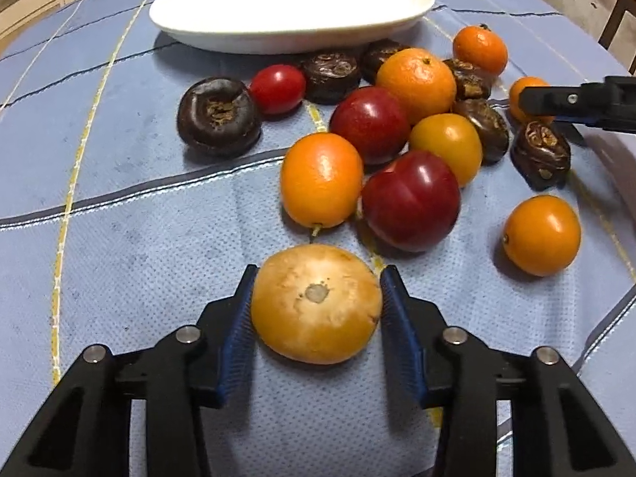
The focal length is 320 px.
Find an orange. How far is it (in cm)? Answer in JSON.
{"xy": [320, 180], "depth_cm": 12.2}
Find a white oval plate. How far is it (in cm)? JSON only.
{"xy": [277, 4], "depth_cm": 27.7}
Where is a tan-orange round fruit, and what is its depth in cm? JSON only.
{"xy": [541, 231], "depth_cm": 10.9}
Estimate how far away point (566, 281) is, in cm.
12.3
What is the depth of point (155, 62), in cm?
22.9
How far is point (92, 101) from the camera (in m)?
0.202
